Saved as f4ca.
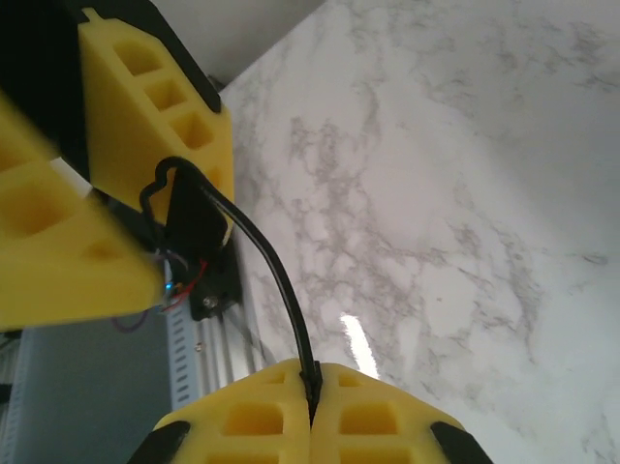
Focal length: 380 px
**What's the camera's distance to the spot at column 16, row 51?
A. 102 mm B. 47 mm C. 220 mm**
A. 102 mm

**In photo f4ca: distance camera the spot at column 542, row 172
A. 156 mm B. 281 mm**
B. 281 mm

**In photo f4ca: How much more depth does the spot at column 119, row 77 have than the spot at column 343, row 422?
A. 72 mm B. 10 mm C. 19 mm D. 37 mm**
D. 37 mm

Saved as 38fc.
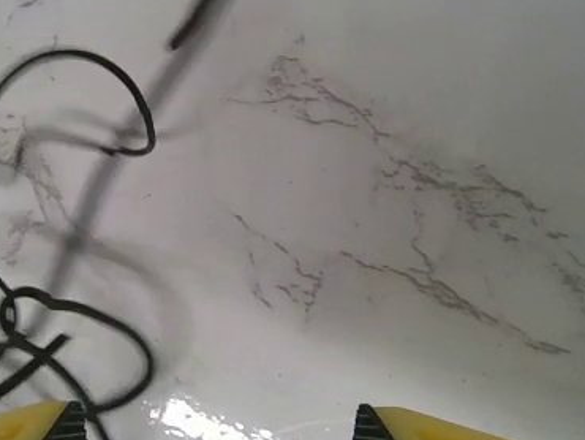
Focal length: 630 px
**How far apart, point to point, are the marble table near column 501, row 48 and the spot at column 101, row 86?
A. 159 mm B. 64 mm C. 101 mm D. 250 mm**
C. 101 mm

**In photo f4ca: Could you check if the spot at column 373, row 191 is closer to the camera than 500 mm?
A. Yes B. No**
A. Yes

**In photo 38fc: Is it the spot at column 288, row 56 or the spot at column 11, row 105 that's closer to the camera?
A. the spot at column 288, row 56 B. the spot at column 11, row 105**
A. the spot at column 288, row 56

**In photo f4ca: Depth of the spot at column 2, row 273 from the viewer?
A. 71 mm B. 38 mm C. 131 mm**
A. 71 mm

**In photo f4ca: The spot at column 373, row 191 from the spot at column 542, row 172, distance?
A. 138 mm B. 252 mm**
A. 138 mm

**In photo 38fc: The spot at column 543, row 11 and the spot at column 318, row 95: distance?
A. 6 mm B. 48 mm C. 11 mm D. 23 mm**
B. 48 mm

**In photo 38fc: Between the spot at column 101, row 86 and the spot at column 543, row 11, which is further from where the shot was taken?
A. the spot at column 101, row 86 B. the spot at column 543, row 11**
A. the spot at column 101, row 86

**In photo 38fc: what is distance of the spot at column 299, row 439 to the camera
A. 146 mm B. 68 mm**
A. 146 mm

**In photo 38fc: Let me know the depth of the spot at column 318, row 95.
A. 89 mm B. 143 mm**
B. 143 mm

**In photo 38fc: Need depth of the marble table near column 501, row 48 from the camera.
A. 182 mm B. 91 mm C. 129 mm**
C. 129 mm

